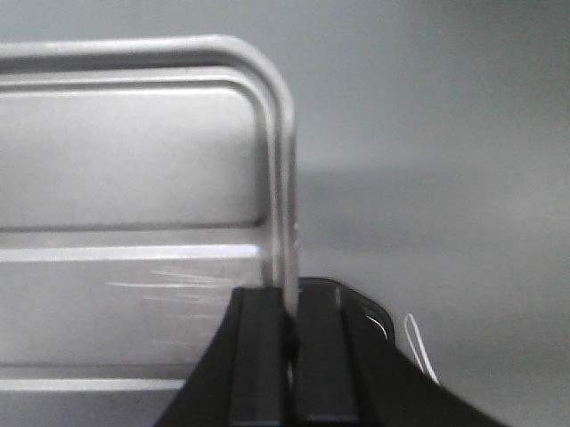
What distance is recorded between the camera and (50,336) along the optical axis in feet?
0.431

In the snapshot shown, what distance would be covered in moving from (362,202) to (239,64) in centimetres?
92.1

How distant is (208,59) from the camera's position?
0.107m

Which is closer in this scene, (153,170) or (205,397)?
(205,397)

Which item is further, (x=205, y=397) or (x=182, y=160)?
(x=182, y=160)

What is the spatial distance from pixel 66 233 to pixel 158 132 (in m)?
0.041

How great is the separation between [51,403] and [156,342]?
40mm

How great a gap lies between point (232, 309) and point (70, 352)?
62 mm

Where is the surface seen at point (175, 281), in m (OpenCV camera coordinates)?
(-0.031, 0.023, 0.124)

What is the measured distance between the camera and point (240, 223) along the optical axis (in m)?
0.121

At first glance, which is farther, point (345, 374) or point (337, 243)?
point (337, 243)

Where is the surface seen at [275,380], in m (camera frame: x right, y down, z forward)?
(-0.002, 0.033, 0.080)

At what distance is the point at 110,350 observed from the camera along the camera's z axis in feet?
0.431

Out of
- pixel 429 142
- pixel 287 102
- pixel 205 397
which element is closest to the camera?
pixel 205 397

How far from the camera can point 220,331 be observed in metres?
0.095

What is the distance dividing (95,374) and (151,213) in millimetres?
55

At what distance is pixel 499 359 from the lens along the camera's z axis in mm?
984

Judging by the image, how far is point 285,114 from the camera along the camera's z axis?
0.109 meters

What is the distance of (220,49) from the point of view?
0.341ft

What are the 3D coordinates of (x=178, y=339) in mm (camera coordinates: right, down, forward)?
(-31, 41, 128)

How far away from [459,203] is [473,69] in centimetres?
30.0

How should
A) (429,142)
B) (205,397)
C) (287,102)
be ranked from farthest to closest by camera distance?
(429,142), (287,102), (205,397)

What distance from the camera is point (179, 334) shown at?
5.03 inches
